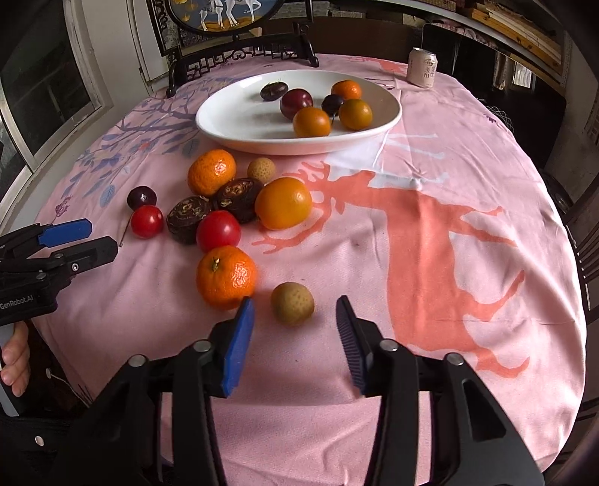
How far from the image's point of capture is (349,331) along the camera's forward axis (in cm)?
9.3

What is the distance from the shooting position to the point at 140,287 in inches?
5.81

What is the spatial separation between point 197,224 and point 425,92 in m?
0.430

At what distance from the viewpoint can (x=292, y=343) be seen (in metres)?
0.124

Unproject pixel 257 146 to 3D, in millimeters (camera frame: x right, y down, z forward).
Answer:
(-33, -84, 185)

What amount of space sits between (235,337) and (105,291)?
15.3cm

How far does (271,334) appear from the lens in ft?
0.420

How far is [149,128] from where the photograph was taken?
0.324 meters

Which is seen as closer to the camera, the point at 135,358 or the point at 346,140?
the point at 135,358

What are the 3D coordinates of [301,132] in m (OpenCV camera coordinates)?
(0.005, -0.110, 0.207)

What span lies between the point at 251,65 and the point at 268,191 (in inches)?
21.85

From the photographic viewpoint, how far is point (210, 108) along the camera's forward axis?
256 mm

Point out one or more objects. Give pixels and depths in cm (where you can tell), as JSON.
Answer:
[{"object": "white plate", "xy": [389, 116]}, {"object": "mandarin", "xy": [226, 276], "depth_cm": 12.4}, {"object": "small tan longan", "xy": [292, 303], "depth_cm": 11.8}, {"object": "pink tablecloth", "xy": [430, 239], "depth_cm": 15.3}]

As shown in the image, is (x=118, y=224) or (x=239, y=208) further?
(x=118, y=224)

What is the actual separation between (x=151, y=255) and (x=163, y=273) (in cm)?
2.5

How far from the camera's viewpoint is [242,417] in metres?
0.094

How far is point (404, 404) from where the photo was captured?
47mm

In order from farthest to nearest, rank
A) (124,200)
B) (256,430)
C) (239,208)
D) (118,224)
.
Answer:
1. (124,200)
2. (118,224)
3. (239,208)
4. (256,430)
